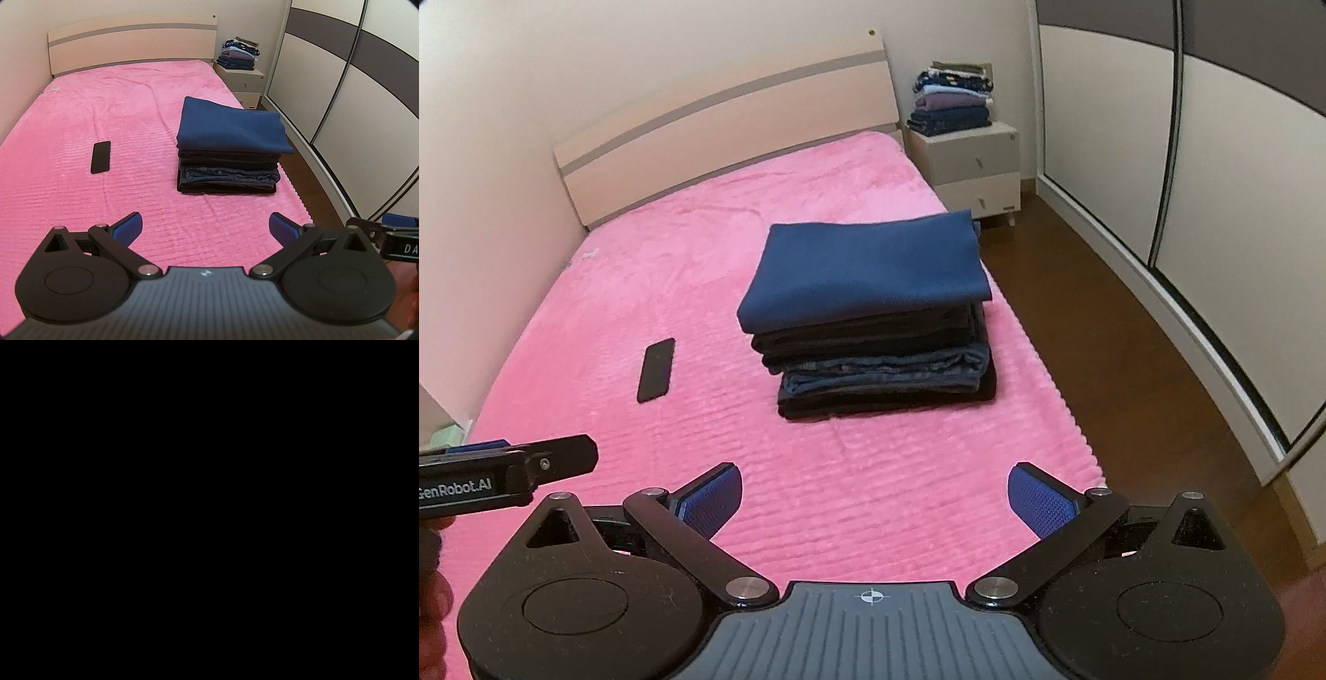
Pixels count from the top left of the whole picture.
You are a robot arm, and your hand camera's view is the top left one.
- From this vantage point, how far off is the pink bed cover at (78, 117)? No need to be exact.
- Depth: 90 centimetres.
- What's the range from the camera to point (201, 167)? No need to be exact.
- Close to 61 centimetres.
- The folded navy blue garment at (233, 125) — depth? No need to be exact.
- 58 centimetres, roughly.
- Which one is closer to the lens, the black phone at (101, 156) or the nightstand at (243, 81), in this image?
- Should be the black phone.
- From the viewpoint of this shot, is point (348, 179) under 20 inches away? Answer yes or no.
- No.
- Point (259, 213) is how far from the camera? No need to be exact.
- The depth is 65 centimetres.
